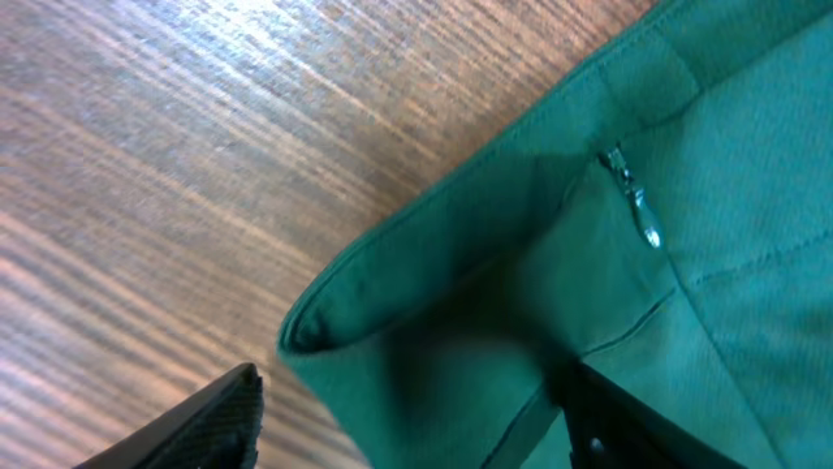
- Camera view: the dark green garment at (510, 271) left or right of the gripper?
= right
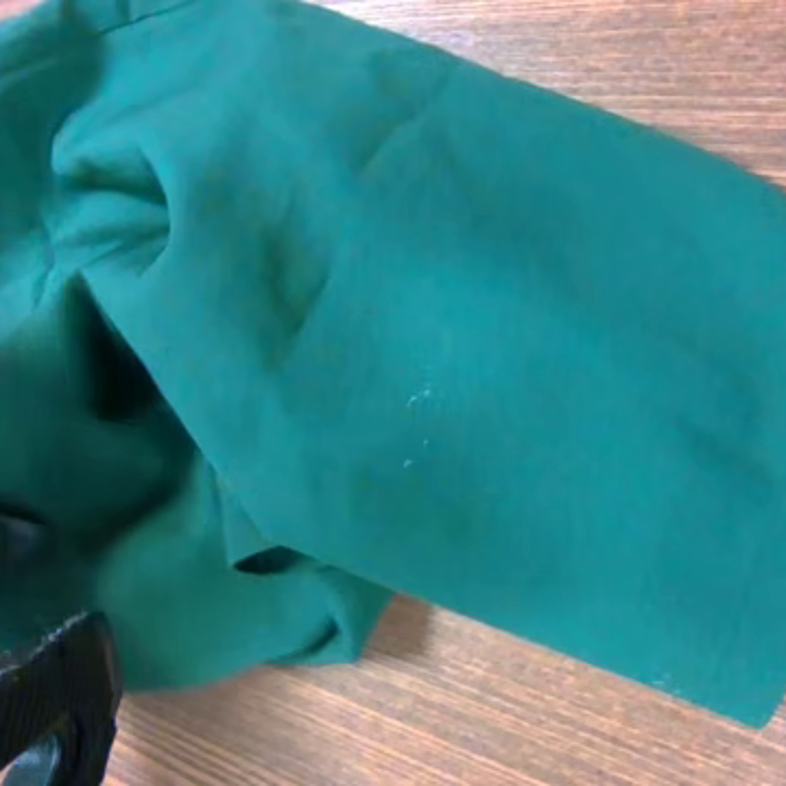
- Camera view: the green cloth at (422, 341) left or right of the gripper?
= left
